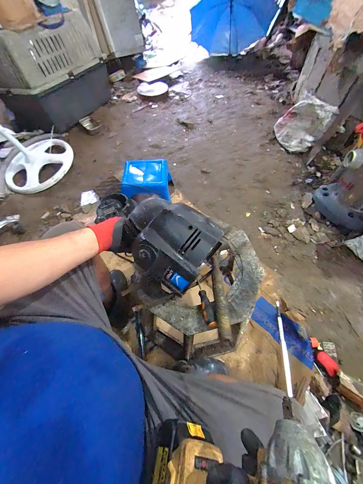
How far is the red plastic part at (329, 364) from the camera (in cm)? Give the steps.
Opposite edges: (318, 351), (337, 374)
Physical span ~ 11.3 cm
Span in the image = sqrt((337 - 318)**2 + (374 - 351)**2) = 30 px
Focal length ~ 200 px
Distance = focal length * physical span / span in the image = 200 * 11.3 / 30 = 75.3 cm
